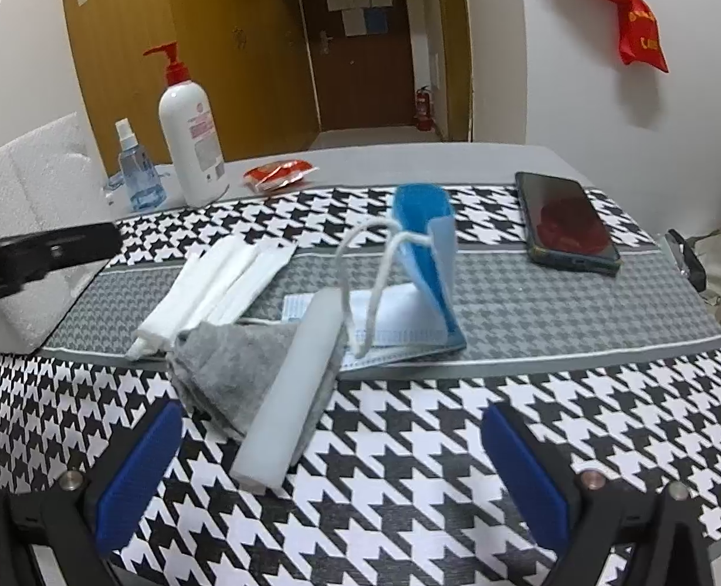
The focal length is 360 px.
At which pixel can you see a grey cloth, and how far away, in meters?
(236, 363), 0.154 meters

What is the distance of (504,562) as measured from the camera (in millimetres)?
99

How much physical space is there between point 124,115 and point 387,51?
2.834 m

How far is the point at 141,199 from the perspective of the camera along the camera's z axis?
40.1 centimetres

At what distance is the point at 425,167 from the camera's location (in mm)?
405

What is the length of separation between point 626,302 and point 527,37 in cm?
116.7

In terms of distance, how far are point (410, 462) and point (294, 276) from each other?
0.505 ft

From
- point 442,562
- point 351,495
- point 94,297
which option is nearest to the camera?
point 442,562

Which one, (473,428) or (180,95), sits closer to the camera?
(473,428)

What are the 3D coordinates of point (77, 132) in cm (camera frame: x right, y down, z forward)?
(-27.2, -16.0, 24.3)

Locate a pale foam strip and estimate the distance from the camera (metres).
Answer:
(294,380), 0.155 metres

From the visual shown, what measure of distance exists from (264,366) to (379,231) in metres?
0.164

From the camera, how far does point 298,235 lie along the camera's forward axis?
11.72 inches

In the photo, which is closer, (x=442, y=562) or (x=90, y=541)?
(x=90, y=541)

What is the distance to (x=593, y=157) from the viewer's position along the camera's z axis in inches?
43.74

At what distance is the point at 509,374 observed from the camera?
0.170 metres

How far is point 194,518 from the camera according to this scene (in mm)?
119

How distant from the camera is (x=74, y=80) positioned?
1.042 metres

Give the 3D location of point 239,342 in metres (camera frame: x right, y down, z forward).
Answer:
(-0.056, 0.023, 0.159)
